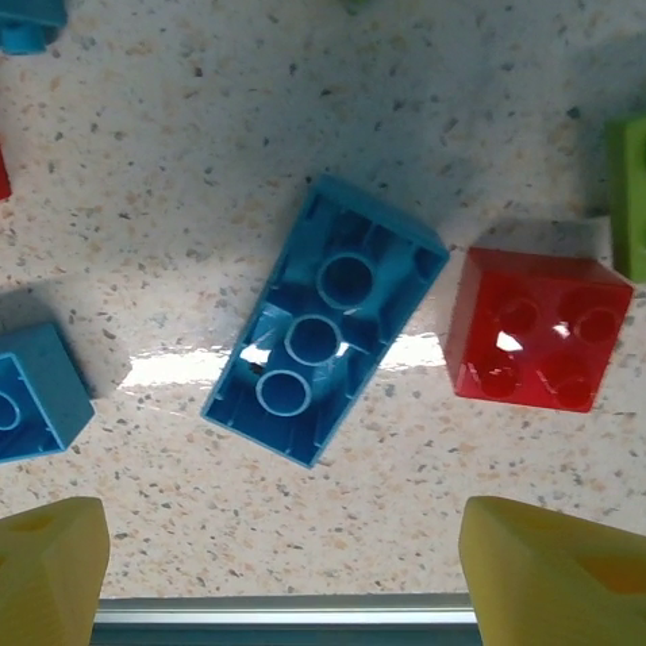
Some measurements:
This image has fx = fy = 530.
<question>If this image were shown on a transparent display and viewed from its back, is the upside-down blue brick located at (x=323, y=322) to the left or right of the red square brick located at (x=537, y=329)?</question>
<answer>Right</answer>
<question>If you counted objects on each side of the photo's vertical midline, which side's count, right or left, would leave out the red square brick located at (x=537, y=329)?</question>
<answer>Left</answer>
